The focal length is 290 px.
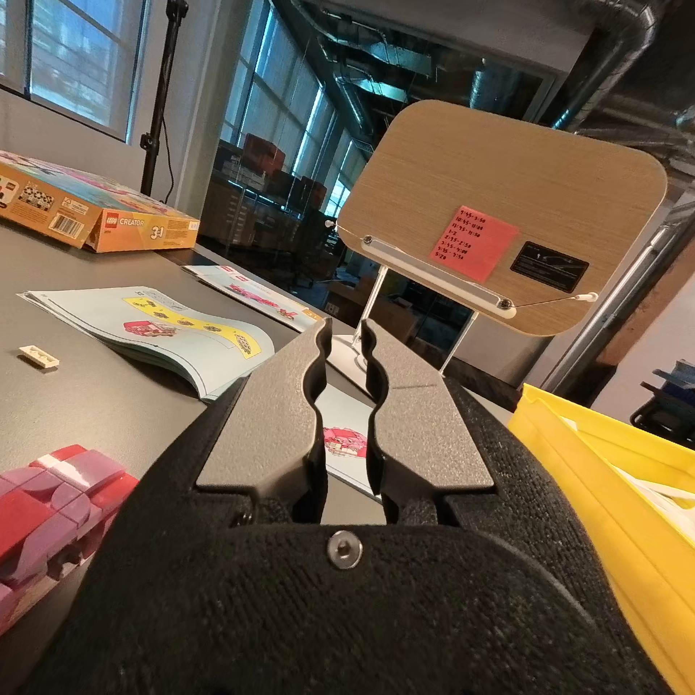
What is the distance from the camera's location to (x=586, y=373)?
2.342 m

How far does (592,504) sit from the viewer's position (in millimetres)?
196

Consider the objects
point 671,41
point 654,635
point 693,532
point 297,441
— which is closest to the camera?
point 297,441

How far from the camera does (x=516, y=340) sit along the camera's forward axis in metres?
3.699

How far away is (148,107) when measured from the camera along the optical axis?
273.0 cm

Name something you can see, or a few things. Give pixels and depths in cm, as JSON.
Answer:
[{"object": "wooden book stand", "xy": [500, 210], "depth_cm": 36.1}]

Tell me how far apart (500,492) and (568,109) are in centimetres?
359.4

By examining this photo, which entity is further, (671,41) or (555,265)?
(671,41)

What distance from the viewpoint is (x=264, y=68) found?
3.682 meters

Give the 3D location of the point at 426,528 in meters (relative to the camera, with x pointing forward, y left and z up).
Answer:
(0.053, -0.014, -0.033)

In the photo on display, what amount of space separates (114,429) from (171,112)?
12.361ft

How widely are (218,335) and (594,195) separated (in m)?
0.442

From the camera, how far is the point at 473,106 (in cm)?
349.3

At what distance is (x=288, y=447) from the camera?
73 mm

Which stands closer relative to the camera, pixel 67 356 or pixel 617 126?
pixel 67 356

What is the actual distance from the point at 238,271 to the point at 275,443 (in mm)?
609

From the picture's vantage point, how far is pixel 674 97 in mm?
2292

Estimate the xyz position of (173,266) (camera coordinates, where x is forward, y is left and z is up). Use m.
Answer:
(0.472, 0.281, 0.130)
